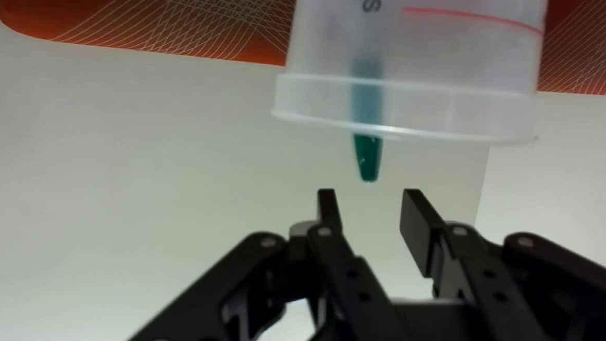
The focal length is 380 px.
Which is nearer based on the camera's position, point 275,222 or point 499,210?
point 275,222

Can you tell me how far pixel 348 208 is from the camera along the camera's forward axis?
3.828ft

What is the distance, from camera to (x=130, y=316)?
3.412 feet

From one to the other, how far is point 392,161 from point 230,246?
549mm

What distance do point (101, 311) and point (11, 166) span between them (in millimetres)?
436

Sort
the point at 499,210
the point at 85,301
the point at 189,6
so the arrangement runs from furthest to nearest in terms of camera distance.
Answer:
the point at 499,210, the point at 85,301, the point at 189,6

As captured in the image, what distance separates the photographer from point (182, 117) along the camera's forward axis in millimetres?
927

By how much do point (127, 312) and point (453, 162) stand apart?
3.536ft

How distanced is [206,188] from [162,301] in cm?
35.0

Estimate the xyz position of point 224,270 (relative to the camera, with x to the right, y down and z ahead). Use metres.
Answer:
(-0.022, 0.027, 0.104)

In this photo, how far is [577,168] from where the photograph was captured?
1.067 meters

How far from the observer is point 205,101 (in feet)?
3.067

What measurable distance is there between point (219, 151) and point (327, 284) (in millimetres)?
917

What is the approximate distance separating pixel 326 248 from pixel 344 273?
0.065 ft

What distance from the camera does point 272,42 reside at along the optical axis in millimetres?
829

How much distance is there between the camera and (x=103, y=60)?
0.837 metres

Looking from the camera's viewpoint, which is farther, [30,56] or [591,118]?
[591,118]

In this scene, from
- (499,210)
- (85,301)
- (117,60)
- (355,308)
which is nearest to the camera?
(355,308)

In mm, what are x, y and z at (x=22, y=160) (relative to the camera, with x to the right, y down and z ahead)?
(-625, -21, 840)

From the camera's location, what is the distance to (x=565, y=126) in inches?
42.38

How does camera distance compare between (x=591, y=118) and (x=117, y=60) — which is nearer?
(x=117, y=60)

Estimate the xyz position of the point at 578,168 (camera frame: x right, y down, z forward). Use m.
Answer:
(0.764, -0.006, 1.064)

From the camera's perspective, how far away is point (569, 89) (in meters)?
0.956
